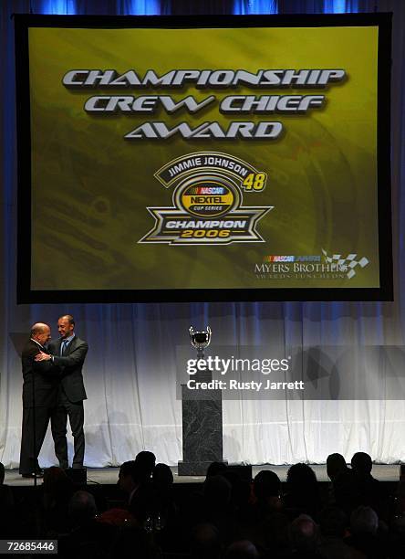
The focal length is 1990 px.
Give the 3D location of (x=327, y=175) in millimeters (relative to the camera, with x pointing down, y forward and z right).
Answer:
(-914, 17594, 1108)

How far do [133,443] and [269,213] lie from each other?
252cm

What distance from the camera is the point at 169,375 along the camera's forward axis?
18469mm

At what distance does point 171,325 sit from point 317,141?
2286mm

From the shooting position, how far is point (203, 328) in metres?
18.4

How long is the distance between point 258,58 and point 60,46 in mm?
1740

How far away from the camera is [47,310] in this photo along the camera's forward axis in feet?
60.3

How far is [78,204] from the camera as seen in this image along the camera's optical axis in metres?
17.5

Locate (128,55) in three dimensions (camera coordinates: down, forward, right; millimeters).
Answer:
(-1969, 17516, -654)

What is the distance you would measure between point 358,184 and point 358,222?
0.34 metres

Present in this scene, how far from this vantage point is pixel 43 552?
747cm

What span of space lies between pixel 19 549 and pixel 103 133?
1012 cm

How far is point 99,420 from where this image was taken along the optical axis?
18.3m

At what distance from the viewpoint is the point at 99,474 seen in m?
17.0

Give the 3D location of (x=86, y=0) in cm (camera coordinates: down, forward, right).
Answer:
(-259, 1855, -108)

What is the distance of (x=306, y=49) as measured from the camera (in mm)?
17531

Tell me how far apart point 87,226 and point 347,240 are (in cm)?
229

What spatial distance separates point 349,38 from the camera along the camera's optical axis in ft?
57.5
